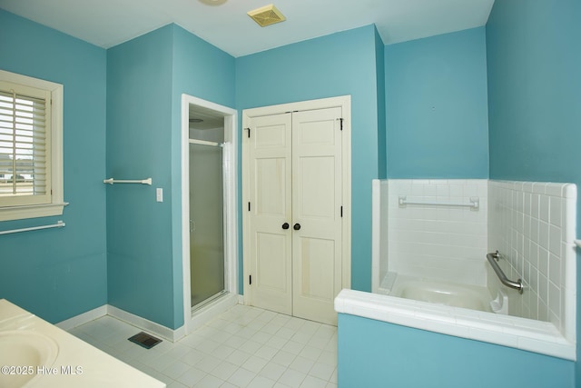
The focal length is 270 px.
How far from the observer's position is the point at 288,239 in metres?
2.68

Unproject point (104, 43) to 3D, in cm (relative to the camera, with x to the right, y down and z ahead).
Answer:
(-177, -144, 256)

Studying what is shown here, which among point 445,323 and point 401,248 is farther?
point 401,248

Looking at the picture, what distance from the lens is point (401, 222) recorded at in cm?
262

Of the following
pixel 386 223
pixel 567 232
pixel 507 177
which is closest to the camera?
pixel 567 232

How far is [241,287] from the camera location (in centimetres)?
296

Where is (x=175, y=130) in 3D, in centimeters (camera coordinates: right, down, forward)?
(-97, -54, 227)

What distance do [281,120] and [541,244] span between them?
2122 mm

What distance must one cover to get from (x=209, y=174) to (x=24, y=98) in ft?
5.04

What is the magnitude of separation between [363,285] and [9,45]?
3.41m

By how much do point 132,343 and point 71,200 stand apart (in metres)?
1.37

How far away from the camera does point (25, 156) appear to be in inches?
84.0

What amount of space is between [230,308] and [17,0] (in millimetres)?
3060

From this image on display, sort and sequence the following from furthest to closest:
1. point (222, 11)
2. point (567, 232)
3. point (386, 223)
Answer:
point (386, 223) → point (222, 11) → point (567, 232)

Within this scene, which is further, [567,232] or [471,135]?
[471,135]

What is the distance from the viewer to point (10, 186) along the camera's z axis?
6.73 feet

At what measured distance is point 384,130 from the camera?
2.59 metres

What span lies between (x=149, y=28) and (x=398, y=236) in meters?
2.96

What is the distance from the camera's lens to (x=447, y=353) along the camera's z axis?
3.54ft

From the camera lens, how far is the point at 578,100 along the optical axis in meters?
0.93

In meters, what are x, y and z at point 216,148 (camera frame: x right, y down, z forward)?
(-0.80, -0.49, 2.89)

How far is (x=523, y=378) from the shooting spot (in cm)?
98
